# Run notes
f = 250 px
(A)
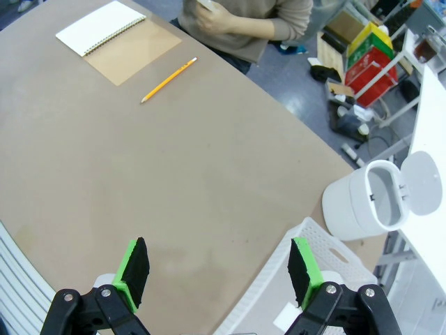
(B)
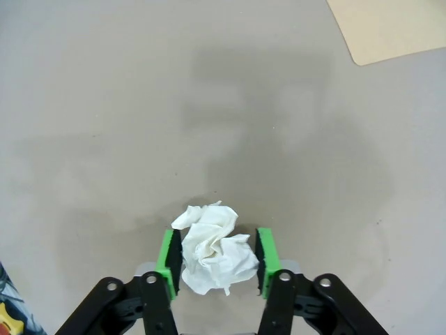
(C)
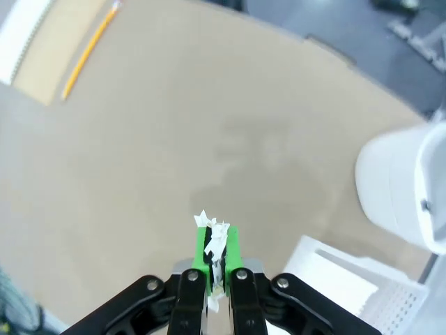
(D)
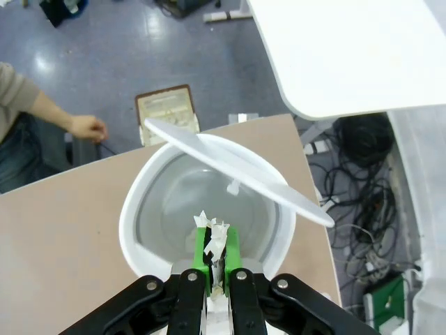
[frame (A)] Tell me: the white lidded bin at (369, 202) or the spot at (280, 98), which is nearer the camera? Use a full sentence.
Out of the white lidded bin at (369, 202) and the spot at (280, 98), closest to the camera is the white lidded bin at (369, 202).
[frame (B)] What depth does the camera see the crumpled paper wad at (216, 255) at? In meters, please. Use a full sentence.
The distance from the camera to the crumpled paper wad at (216, 255) is 0.124 metres.
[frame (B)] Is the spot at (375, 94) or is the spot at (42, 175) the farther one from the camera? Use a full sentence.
Comparing how far the spot at (375, 94) and the spot at (42, 175) are from the camera, the farther is the spot at (42, 175).
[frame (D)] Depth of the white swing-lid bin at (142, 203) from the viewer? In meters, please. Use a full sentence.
Looking through the camera, the white swing-lid bin at (142, 203) is about 0.206 metres away.
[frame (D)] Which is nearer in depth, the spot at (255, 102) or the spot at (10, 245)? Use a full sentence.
Looking at the spot at (255, 102) and the spot at (10, 245), what sits nearer the lens is the spot at (10, 245).
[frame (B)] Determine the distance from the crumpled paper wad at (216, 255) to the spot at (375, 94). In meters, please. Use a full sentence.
The crumpled paper wad at (216, 255) and the spot at (375, 94) sit about 0.129 metres from each other.
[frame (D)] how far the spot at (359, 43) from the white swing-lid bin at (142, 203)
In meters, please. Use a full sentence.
The distance separating the spot at (359, 43) and the white swing-lid bin at (142, 203) is roughly 0.464 metres.
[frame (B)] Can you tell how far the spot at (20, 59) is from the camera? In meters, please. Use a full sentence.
From the look of it, the spot at (20, 59) is 0.142 metres from the camera.
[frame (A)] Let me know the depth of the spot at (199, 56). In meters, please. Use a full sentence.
The scene depth at the spot at (199, 56) is 0.558 metres.
